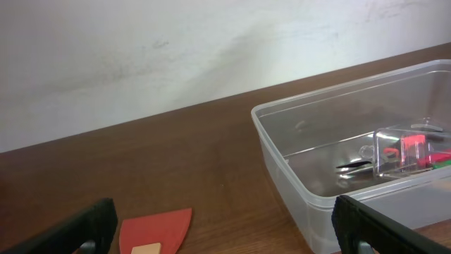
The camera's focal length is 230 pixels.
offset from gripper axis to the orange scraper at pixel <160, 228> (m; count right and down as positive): -0.084, 0.171
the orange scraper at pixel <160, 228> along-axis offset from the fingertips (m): 0.133
